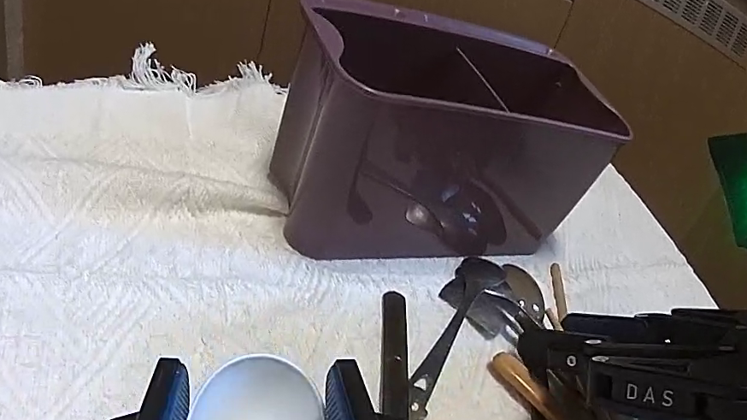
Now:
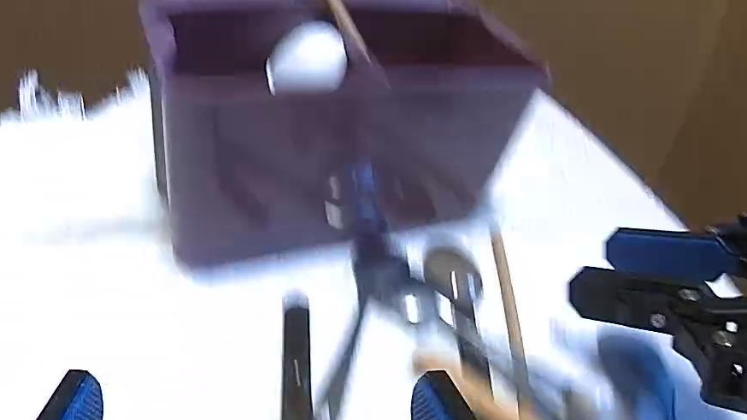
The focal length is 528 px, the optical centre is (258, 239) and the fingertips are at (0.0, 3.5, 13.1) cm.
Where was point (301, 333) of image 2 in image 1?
[399, 332]
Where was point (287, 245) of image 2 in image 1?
[387, 250]
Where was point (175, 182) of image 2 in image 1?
[311, 172]
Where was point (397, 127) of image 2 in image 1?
[492, 159]
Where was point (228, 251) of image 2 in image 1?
[334, 248]
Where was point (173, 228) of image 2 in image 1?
[288, 216]
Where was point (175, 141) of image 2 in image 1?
[326, 133]
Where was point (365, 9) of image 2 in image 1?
[488, 48]
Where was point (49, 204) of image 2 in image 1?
[161, 172]
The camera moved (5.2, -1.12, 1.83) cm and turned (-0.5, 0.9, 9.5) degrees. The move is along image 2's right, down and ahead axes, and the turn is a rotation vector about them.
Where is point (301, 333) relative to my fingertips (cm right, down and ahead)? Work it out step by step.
Same point in image 1: (399, 332)
Lens distortion: small
Without the rotation = (399, 332) rotated by (0.5, -0.9, -9.5) degrees = (403, 303)
Disparity in x = 403 - 301 = 102 px
Pixels from centre = 403 - 258 = 145 px
Depth = (focal length * move right - pixels from centre * move ahead) / disparity = (528 * 5.2 - 145 * 1.83) / 102 = (2745.6 - 265.35) / 102 = 2480.25 / 102 = 24.3 cm
Right of the camera = (x - centre x) * depth / focal length = (301 - 258) * 24.3 / 528 = 2.0 cm
Down from the camera = (y - centre y) * depth / focal length = (333 - 239) * 24.3 / 528 = 4.3 cm
Offset = (right, down, depth) - fingertips = (2.0, 4.3, 24.3) - (0.0, 3.5, 13.1) = (2.0, 0.8, 11.2) cm
Between the fingers? no
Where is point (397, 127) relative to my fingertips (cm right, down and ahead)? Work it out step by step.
Same point in image 1: (492, 159)
Lens distortion: too large to triangulate
Estimated depth ~ 22.4 cm
Right of the camera ~ 6.1 cm
Down from the camera ~ -4.9 cm
Offset = (right, down, depth) - fingertips = (6.1, -4.9, 22.4) - (0.0, 3.5, 13.1) = (6.1, -8.4, 9.3) cm
Between the fingers? no
